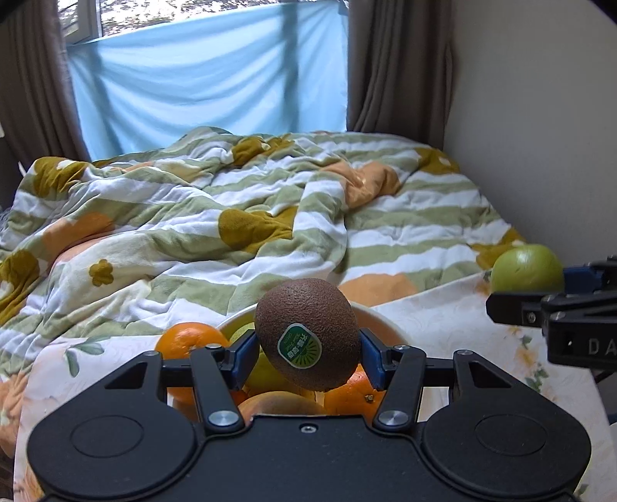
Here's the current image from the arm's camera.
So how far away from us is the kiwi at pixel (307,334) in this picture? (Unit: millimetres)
Approximately 118 millimeters.
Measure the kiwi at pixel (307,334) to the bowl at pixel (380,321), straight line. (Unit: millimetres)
About 127 millimeters, straight-line.
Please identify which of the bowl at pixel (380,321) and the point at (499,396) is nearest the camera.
The point at (499,396), by the look of it.
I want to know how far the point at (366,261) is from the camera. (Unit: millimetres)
583 millimeters, roughly.
